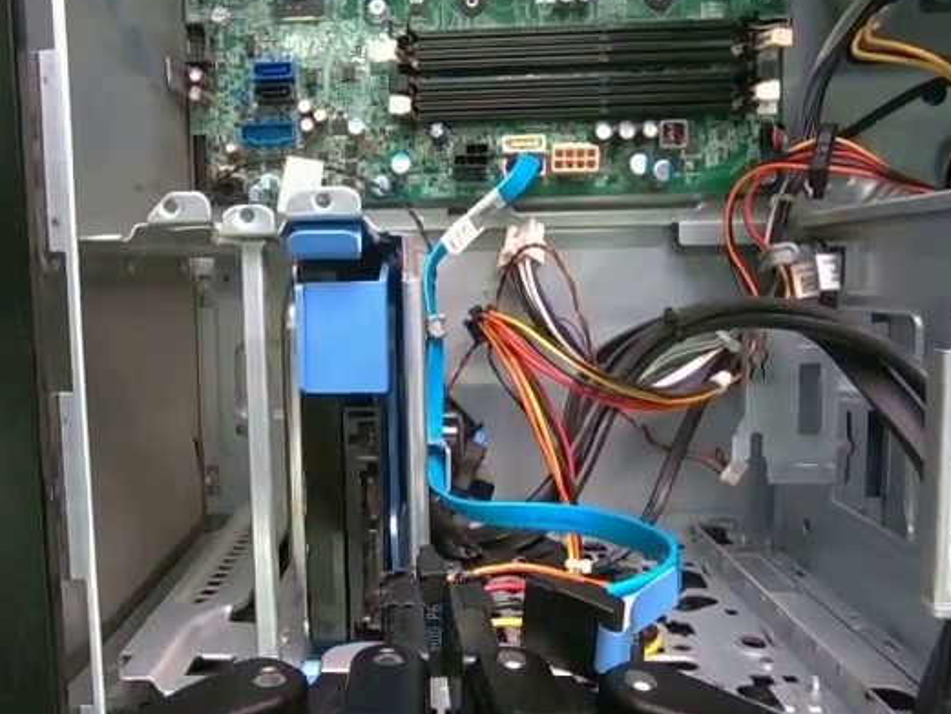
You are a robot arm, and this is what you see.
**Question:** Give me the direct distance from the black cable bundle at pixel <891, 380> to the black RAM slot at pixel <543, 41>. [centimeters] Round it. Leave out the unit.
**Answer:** 18

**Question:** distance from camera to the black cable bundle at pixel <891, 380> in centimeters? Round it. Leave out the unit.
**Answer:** 20

